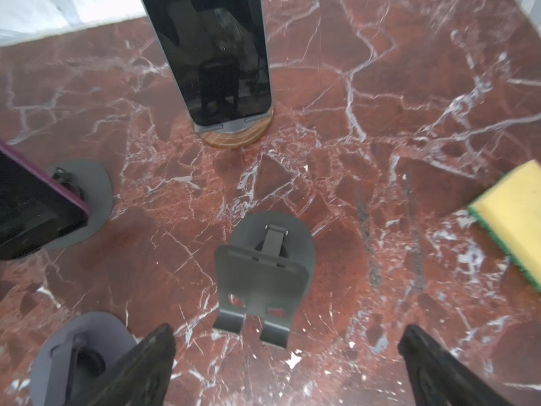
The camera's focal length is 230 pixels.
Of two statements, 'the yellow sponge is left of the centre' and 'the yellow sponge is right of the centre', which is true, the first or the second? The second
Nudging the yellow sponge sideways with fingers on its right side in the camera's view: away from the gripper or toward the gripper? Toward the gripper
